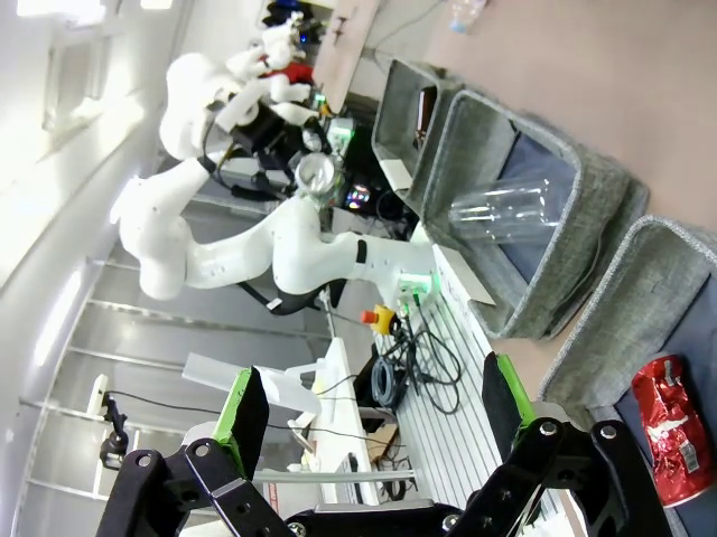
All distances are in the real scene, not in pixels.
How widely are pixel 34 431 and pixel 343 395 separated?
2740mm

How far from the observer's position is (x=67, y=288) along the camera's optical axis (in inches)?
118.00

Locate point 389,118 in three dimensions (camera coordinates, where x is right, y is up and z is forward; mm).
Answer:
(70, 367, 890)

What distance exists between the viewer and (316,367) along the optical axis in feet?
4.48

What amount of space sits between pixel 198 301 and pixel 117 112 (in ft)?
6.83

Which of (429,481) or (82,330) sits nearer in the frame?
(429,481)

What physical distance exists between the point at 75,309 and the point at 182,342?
1.06m

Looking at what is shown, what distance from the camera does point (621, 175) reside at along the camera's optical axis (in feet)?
1.11

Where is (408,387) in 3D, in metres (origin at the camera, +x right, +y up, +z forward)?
(0.130, -0.291, 1.046)

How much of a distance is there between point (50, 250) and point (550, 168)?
3402 mm

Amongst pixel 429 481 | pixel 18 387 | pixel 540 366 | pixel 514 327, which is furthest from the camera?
pixel 18 387

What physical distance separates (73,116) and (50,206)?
0.71 meters

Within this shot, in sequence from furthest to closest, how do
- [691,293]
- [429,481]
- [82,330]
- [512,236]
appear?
[82,330] > [429,481] > [512,236] > [691,293]

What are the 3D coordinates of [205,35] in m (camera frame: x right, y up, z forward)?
(-2.047, 3.236, 4.518)

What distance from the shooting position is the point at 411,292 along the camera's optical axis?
1015 millimetres

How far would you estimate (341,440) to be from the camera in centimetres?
109.7

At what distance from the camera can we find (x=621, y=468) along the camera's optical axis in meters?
0.08

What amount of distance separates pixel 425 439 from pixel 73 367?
310.0 centimetres

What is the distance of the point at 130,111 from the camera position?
362.1 centimetres

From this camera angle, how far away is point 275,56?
2.10 meters

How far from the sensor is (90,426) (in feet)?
8.29

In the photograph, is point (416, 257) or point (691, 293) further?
point (416, 257)

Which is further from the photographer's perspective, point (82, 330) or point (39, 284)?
point (82, 330)
